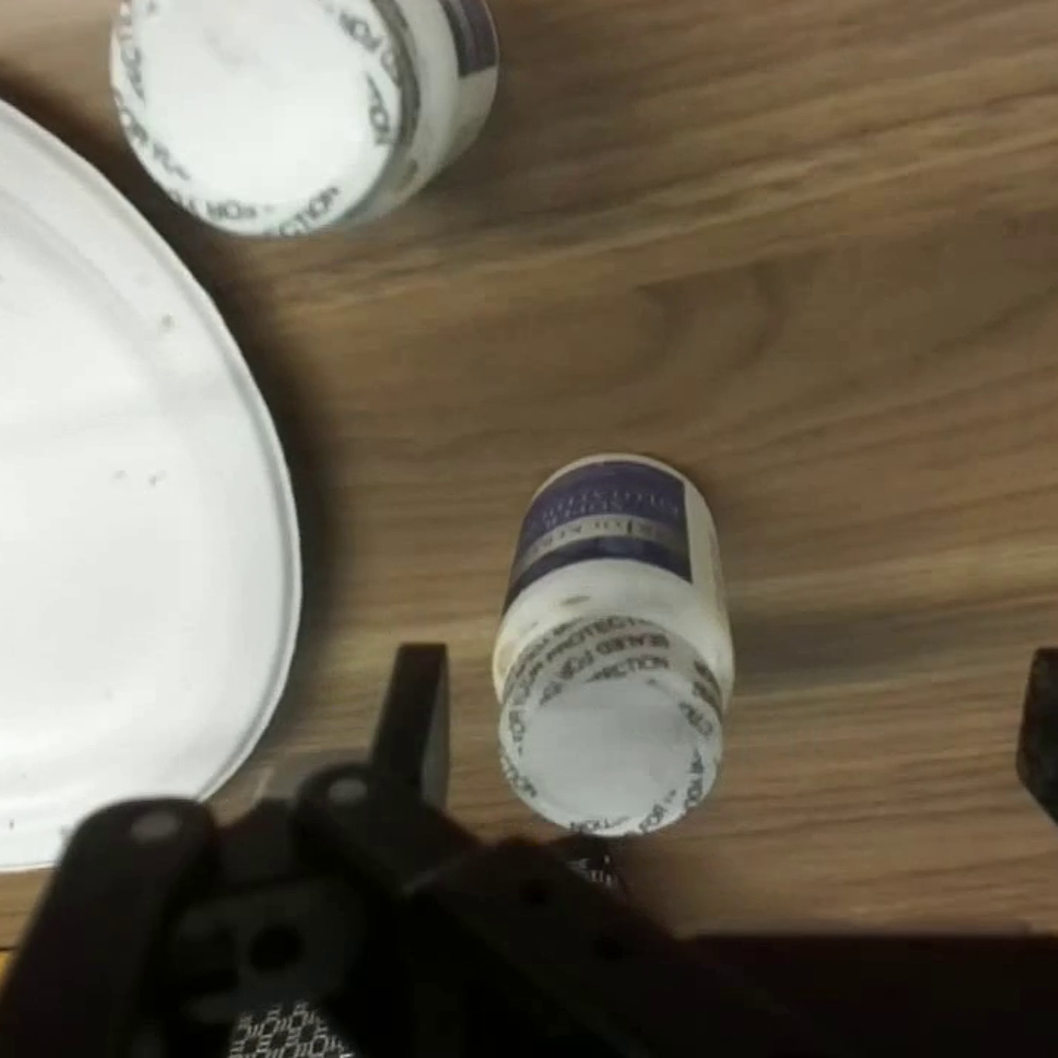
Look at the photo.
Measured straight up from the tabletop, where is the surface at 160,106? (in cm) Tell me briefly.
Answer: Measured up from the tabletop, the surface at 160,106 is at 8.4 centimeters.
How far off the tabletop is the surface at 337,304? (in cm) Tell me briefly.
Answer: Relative to the tabletop, the height of the surface at 337,304 is 0.0 centimeters.
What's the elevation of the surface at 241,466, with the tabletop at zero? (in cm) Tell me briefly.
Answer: The surface at 241,466 is 1.8 centimeters above the tabletop.
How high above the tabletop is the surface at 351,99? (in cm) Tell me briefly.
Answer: Measured up from the tabletop, the surface at 351,99 is at 8.5 centimeters.
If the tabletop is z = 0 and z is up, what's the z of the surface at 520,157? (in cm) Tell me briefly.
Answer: The surface at 520,157 is 0.0 centimeters above the tabletop.
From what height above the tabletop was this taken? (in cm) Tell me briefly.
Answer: The camera is 23.6 centimeters above the tabletop.
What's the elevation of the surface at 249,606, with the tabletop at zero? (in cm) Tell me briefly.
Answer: Measured up from the tabletop, the surface at 249,606 is at 1.6 centimeters.
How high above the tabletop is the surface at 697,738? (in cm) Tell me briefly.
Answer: The surface at 697,738 is 8.5 centimeters above the tabletop.
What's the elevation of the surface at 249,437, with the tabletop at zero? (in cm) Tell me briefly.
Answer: The surface at 249,437 is 2.0 centimeters above the tabletop.
